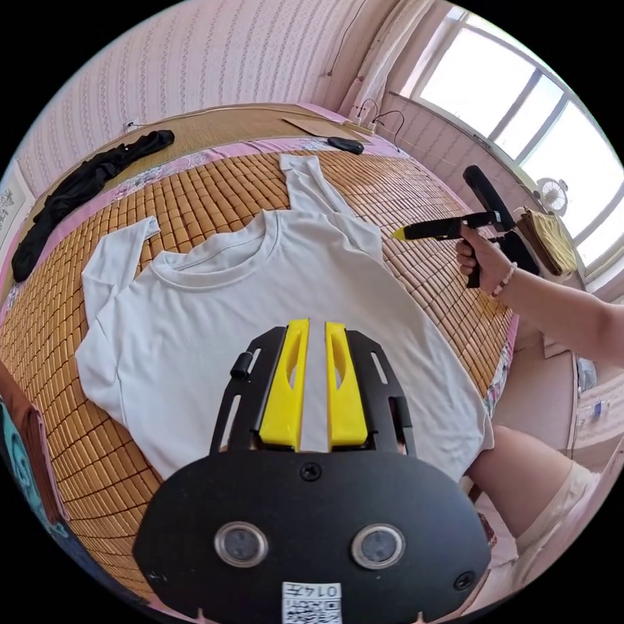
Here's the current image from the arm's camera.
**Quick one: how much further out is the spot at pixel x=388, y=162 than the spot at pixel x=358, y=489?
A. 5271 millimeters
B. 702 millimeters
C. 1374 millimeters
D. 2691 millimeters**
B

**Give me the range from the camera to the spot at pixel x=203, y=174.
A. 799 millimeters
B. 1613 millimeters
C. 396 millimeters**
C

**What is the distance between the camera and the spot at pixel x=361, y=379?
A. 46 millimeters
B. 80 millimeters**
B

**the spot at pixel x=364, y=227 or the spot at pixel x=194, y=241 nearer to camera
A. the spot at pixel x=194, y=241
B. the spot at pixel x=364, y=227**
A

